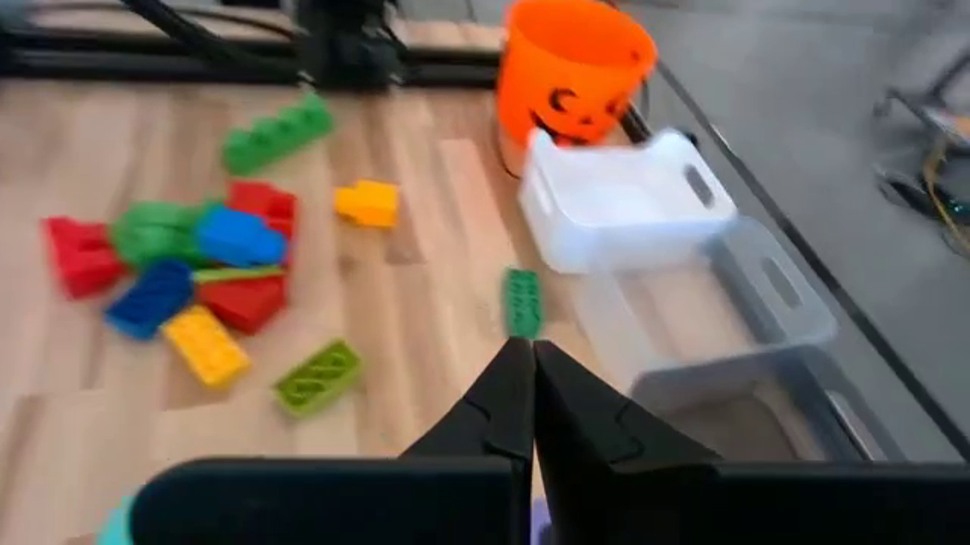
Question: To get rid of the yellow brick near (209, 350) with a single half-width crop, which side should I cut away, right or left?
Answer: Left

Question: The yellow brick near (209, 350) never gets reached by a sideways scan starting at the image centre if the scan goes which way, right or left?
Answer: Right

